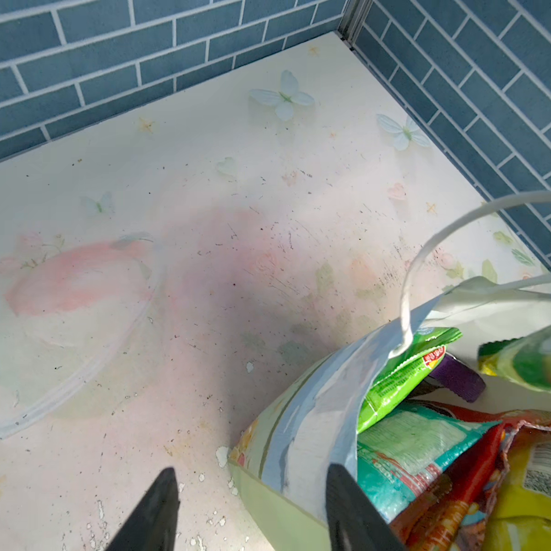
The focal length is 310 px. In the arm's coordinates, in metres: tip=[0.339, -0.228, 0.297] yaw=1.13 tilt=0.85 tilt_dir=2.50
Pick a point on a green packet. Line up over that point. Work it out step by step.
Green packet: pixel (407, 368)
Going straight down, the gripper lands at: (198, 433)
Gap right in the picture ≈ 0.145 m
Gap up in the picture ≈ 0.047 m
Picture right, in the arm's axes = (cos(yaw), sin(yaw)) = (cos(1.13), sin(1.13)) = (0.427, 0.904)
Picture up, in the arm's axes = (-sin(yaw), cos(yaw)) = (-0.904, 0.427)
Move = gap right × picture right + gap up × picture up = 0.145 × (0.427, 0.904) + 0.047 × (-0.904, 0.427) = (0.019, 0.151) m
New position = tip + move = (0.339, -0.228) + (0.019, 0.151) = (0.358, -0.077) m
Length of the move = √(0.019² + 0.151²) = 0.152 m
Lined up before moving (within 0.02 m)? 0.152 ≥ 0.02, so no
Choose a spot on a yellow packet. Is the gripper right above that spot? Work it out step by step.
Yellow packet: pixel (548, 513)
Going straight down, the gripper lands at: (198, 433)
Gap right in the picture ≈ 0.201 m
Gap up in the picture ≈ -0.038 m
Picture right, in the arm's axes = (cos(yaw), sin(yaw)) = (cos(1.13), sin(1.13)) = (0.427, 0.904)
Picture up, in the arm's axes = (-sin(yaw), cos(yaw)) = (-0.904, 0.427)
Move = gap right × picture right + gap up × picture up = 0.201 × (0.427, 0.904) + (-0.038) × (-0.904, 0.427) = (0.120, 0.165) m
New position = tip + move = (0.339, -0.228) + (0.120, 0.165) = (0.459, -0.063) m
Length of the move = √(0.120² + 0.165²) = 0.204 m
Lined up (within 0.02 m)? 0.204 ≥ 0.02, so no
